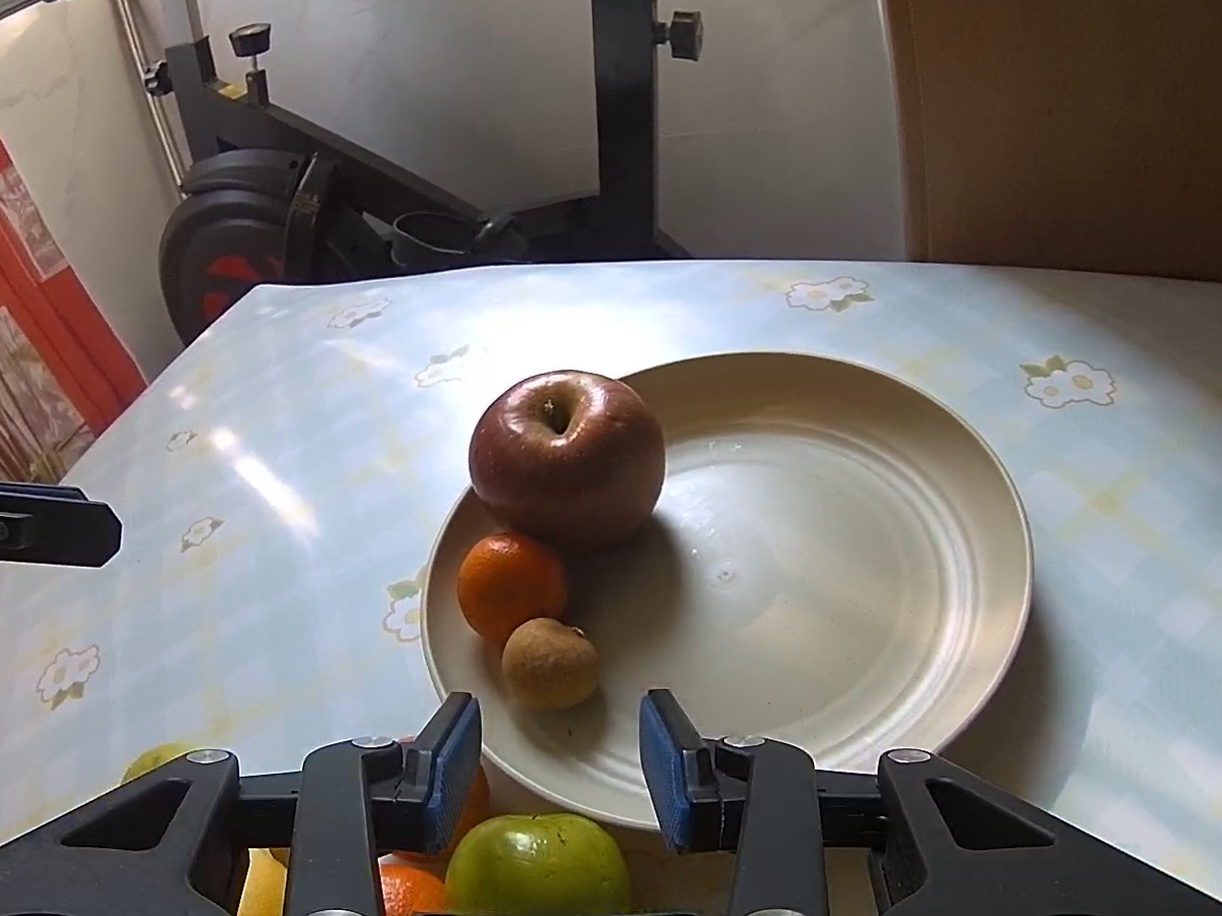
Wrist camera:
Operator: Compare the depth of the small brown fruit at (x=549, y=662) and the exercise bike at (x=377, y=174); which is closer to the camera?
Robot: the small brown fruit
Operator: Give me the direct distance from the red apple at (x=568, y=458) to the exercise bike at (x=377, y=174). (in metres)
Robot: 0.750 metres
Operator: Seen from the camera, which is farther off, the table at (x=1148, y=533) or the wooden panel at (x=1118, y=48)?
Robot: the wooden panel
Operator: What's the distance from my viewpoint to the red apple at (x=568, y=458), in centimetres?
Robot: 23.3 centimetres
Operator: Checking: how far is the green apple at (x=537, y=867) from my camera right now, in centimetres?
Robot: 15.1 centimetres
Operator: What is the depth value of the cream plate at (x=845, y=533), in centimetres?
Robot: 24.1 centimetres
